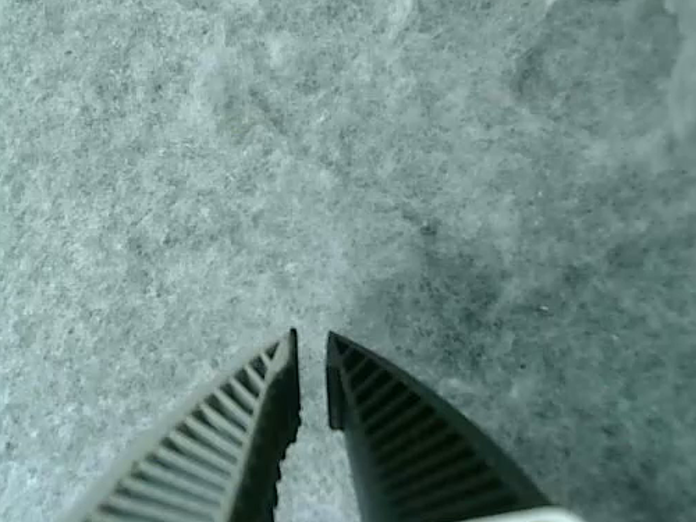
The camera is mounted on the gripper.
Report the depth value at the spot at pixel (529, 20). (in cm) Digits only. Answer: 14
Quick one: depth of the spot at pixel (457, 426)? (in cm) Digits only. Answer: 9
Which is nearer in depth, the spot at pixel (455, 203) or the spot at pixel (14, 64)? Answer: spot at pixel (455, 203)
